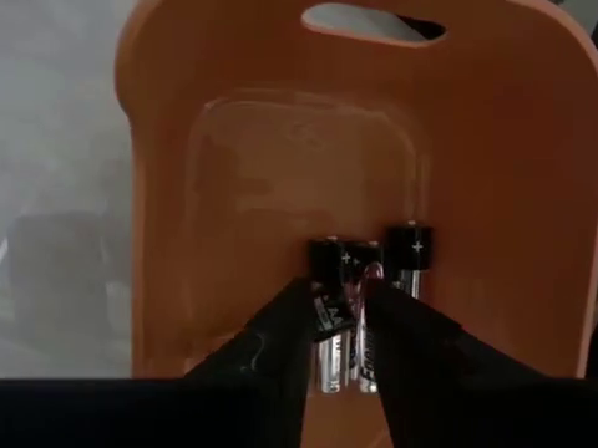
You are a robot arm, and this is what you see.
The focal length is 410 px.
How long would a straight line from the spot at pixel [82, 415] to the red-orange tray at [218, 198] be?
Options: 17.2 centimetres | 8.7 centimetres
8.7 centimetres

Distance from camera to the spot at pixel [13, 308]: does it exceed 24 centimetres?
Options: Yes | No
No

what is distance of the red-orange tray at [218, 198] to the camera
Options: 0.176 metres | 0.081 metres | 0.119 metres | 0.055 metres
0.119 metres

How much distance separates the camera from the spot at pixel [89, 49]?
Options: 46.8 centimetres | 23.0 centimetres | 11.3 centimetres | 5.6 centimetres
11.3 centimetres

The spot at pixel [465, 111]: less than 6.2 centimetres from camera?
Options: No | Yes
No

